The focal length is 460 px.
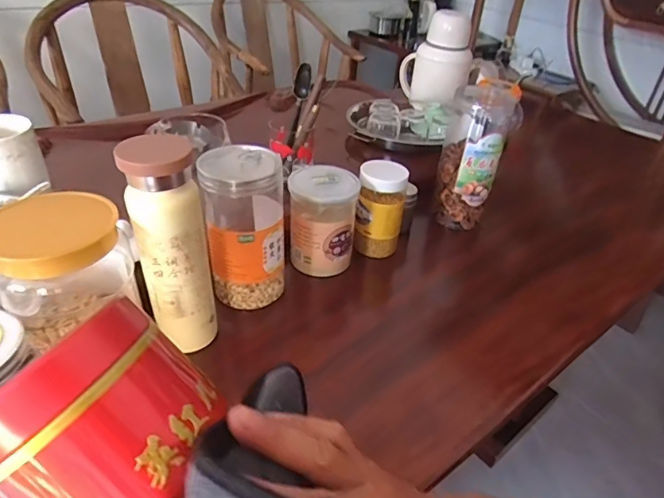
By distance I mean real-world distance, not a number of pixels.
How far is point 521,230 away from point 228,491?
5.565 ft

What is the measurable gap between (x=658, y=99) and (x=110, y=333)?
1.27 metres

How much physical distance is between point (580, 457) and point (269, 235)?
37.74 inches

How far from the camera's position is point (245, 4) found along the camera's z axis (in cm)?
136.0

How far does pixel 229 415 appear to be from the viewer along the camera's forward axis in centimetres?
21.8

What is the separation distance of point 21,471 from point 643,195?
3.487ft

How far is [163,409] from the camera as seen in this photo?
0.744 feet

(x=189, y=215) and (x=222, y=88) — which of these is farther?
(x=222, y=88)

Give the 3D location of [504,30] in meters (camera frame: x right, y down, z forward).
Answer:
(0.530, -0.670, 1.383)

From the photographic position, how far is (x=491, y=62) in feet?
2.92

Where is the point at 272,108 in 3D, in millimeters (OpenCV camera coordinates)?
(-117, -277, 913)

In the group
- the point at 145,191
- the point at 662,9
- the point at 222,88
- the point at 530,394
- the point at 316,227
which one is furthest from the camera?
the point at 222,88

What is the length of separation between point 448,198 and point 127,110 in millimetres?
944

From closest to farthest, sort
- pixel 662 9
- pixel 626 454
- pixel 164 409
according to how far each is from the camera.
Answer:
pixel 164 409 < pixel 662 9 < pixel 626 454

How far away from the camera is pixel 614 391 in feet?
3.88

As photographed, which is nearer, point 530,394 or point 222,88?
point 530,394

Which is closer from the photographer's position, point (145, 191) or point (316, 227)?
point (145, 191)

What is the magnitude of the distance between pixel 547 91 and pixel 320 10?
78.3 cm

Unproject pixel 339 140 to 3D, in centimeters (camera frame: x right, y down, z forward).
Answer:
(1.4, -19.8, 83.9)

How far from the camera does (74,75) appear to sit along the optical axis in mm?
1139

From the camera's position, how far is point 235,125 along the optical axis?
932 mm

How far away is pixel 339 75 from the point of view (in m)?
1.47

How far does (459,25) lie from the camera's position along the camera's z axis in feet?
2.68
